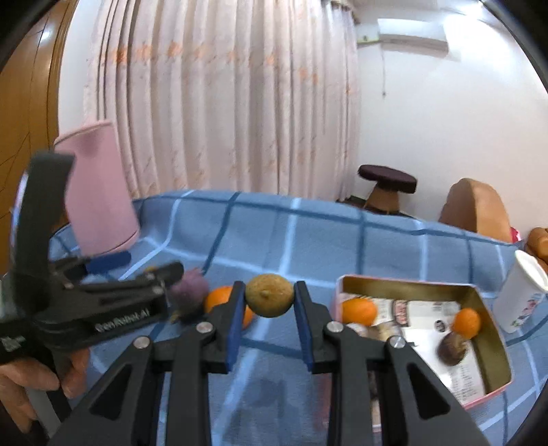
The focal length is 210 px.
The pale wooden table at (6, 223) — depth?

not in frame

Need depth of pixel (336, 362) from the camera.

about 0.061 meters

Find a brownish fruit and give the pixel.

(270, 295)

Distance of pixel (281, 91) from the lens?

about 1.175 meters

